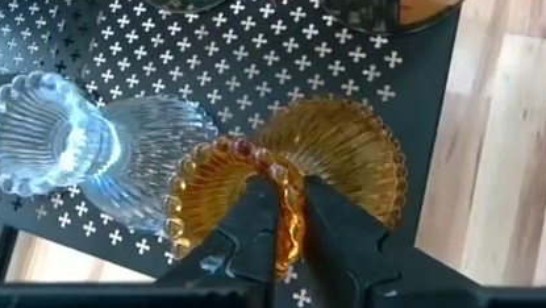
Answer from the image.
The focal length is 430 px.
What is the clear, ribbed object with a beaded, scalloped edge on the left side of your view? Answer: It is a piece of clear glassware that flares at both ends, possibly a candle holder or a small pedestal dish.
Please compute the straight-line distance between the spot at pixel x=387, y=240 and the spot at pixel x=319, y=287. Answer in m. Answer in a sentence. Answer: A string stretched from the spot at pixel x=387, y=240 to the spot at pixel x=319, y=287 would measure 0.018 metres.
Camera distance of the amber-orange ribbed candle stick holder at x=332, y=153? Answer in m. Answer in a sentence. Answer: From the viewpoint of this photo, the amber-orange ribbed candle stick holder at x=332, y=153 is 0.128 metres away.
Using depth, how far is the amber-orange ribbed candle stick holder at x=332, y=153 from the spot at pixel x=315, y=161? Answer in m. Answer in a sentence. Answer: Between the amber-orange ribbed candle stick holder at x=332, y=153 and the spot at pixel x=315, y=161, the distance is 0.006 metres.
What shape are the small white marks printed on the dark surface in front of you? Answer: They are shaped like little plus signs or crosses.
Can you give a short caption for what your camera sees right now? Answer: A dark gripper reaches around a piece of ribbed glassware, with another piece of glassware beside it on a patterned surface.
